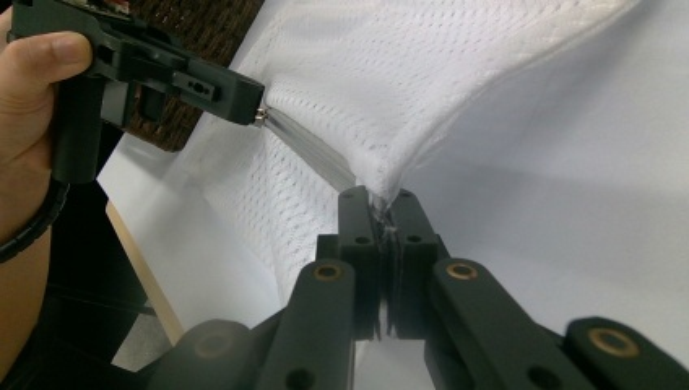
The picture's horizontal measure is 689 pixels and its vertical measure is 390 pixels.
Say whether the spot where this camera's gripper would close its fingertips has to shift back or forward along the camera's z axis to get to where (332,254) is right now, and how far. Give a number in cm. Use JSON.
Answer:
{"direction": "back", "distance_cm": 2.8}

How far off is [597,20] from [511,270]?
8.9 cm

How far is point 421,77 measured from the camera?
18.0cm

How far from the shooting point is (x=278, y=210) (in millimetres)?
203

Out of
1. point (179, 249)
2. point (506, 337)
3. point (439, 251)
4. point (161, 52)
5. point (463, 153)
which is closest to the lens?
point (506, 337)

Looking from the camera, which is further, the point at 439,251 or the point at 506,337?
the point at 439,251

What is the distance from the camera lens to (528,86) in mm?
131

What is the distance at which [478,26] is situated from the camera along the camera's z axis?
172 millimetres

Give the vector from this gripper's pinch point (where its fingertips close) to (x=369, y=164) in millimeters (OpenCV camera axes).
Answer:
(0, -17, 11)

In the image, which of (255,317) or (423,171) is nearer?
(423,171)

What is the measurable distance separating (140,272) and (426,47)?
314 millimetres

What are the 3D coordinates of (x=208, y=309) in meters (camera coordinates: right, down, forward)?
(-0.089, 0.076, 0.232)

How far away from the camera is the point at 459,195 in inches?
5.64

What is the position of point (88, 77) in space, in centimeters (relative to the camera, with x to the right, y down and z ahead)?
(-14.8, -6.8, 20.3)

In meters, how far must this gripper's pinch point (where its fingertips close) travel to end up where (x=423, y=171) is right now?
0.058

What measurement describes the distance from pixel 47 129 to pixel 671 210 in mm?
304

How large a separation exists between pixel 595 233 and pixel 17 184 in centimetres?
31.2

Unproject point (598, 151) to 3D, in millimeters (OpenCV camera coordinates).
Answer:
(84, -14, 116)

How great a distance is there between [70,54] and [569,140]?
22.5cm

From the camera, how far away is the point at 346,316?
58mm

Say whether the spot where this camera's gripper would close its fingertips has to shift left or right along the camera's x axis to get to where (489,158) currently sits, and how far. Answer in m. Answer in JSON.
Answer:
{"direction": "right", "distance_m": 0.049}

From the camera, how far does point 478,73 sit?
0.127m

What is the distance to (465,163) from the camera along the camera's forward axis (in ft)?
0.482

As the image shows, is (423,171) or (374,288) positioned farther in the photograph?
(423,171)

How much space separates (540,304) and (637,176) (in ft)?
0.161

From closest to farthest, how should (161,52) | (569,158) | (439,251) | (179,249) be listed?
(439,251) → (569,158) → (161,52) → (179,249)

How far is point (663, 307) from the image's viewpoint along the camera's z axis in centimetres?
9.3
